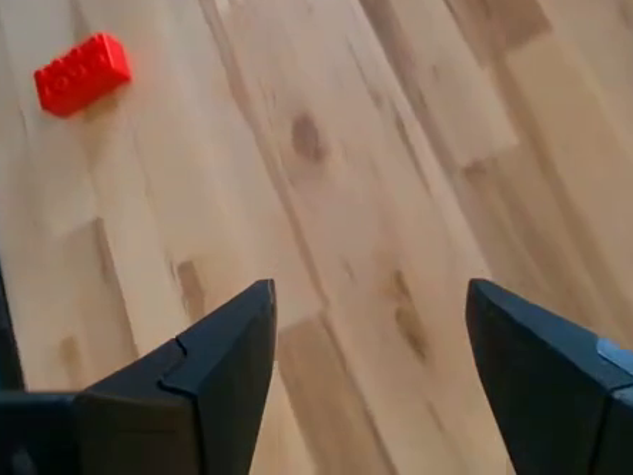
(1) Say whether the red block at pixel x=90, y=70 is less than 20 cm from the pincer tips. Yes or no?
Solution: no
